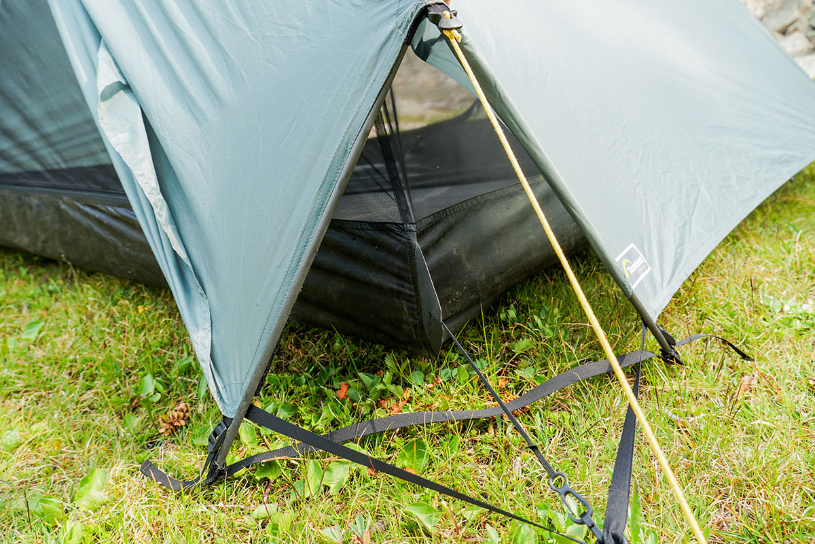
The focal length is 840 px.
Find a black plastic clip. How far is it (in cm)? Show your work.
Pixel: (213, 451)
Edge pixels: (211, 485), (223, 417)
Span in the image = sqrt((223 - 211)**2 + (485 - 417)**2) = 69 px
Physical span ~ 6.1 cm
Depth = focal length * physical span / span in the image = 840 * 6.1 / 69 = 74.3 cm
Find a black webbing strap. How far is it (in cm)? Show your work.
Pixel: (433, 417)
Edge pixels: (145, 466), (751, 359)
Span in the image = sqrt((751 - 145)**2 + (466 - 359)**2) = 615 px
Physical span ~ 57.2 cm
Depth = focal length * physical span / span in the image = 840 * 57.2 / 615 = 78.1 cm
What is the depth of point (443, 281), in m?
0.80
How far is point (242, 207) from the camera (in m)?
0.74
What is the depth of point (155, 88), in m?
0.76
